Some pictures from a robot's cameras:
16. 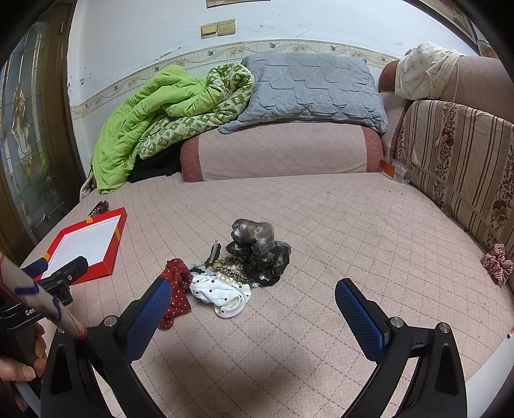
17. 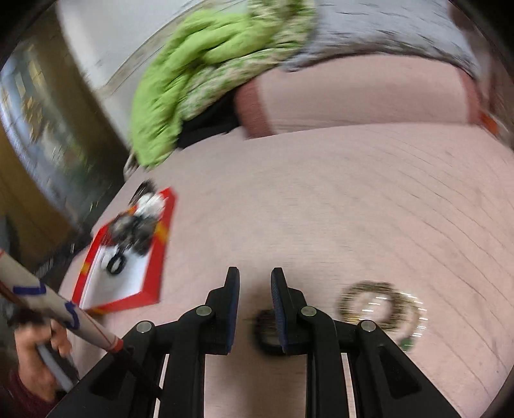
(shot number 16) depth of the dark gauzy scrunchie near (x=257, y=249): 0.26 m
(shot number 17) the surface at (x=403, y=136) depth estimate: 0.30 m
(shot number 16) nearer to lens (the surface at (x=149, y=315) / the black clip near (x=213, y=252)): the surface at (x=149, y=315)
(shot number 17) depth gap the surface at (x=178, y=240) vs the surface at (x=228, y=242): 0.04 m
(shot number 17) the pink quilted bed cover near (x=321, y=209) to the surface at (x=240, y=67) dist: 0.46 m
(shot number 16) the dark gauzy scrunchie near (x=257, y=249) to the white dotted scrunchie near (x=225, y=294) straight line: 0.07 m
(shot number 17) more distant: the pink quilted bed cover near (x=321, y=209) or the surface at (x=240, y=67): the surface at (x=240, y=67)
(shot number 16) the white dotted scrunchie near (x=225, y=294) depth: 0.22 m
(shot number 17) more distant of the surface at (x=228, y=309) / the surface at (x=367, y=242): the surface at (x=367, y=242)
